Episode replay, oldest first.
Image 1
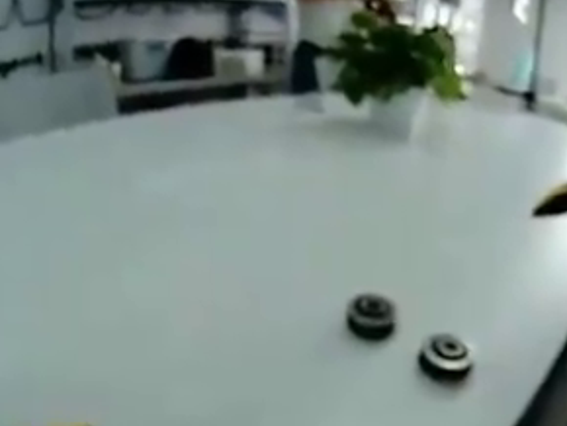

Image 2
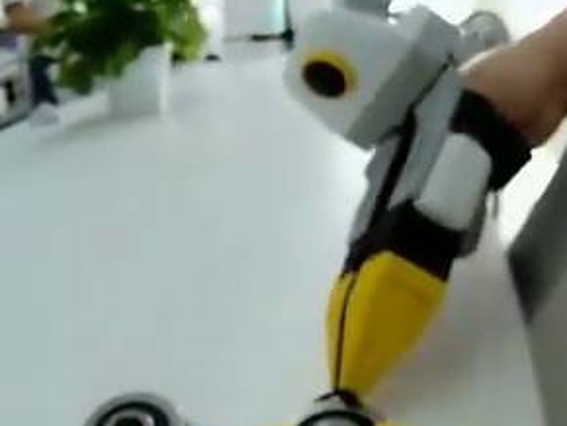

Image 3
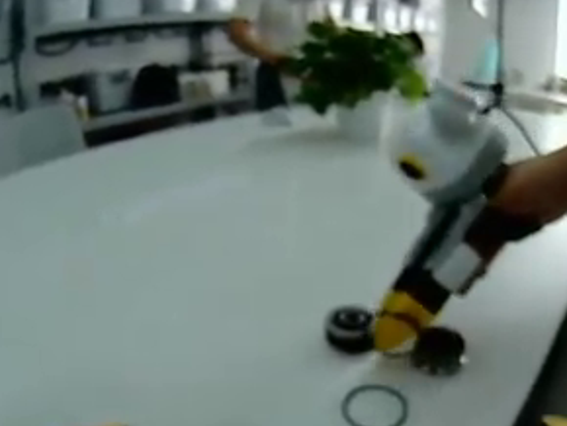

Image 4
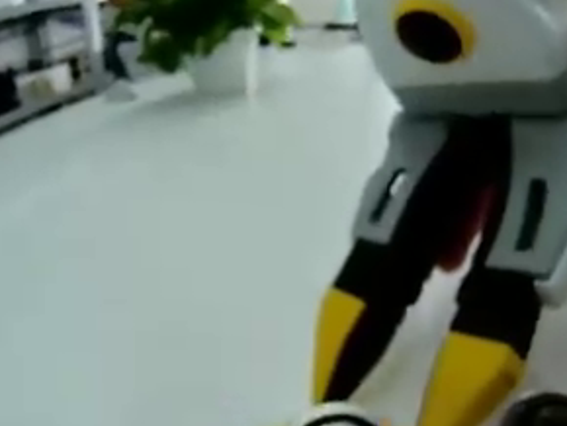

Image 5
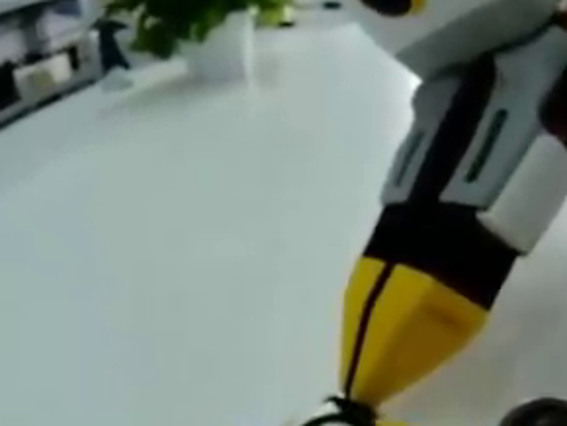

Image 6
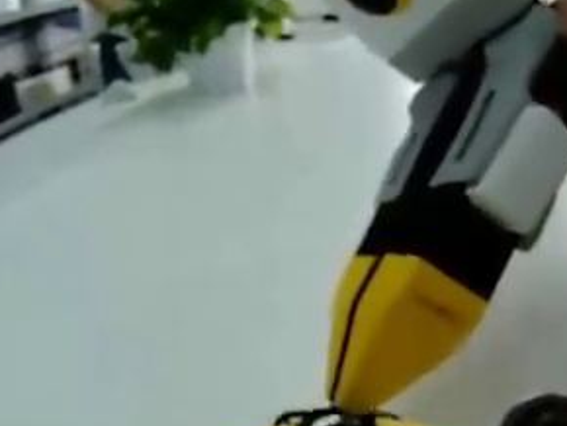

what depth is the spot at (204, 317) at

About 0.21 metres

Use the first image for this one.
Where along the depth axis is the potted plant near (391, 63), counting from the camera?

About 0.92 metres

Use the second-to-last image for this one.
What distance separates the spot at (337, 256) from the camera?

About 0.23 metres

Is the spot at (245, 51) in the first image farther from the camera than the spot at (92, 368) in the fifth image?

Yes

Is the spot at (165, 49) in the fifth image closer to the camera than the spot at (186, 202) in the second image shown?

No

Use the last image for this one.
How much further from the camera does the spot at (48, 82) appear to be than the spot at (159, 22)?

About 1.44 metres

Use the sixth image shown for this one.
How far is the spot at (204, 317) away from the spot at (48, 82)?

About 2.53 metres

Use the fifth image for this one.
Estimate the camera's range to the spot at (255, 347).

About 0.18 metres

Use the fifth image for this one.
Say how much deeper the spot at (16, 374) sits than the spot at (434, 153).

About 0.04 metres

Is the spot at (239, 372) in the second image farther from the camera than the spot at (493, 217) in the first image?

No

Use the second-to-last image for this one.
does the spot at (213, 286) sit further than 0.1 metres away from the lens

Yes

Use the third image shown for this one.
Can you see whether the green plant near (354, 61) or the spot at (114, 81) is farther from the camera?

The spot at (114, 81)

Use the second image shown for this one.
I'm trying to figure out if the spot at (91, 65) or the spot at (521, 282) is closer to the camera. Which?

The spot at (521, 282)

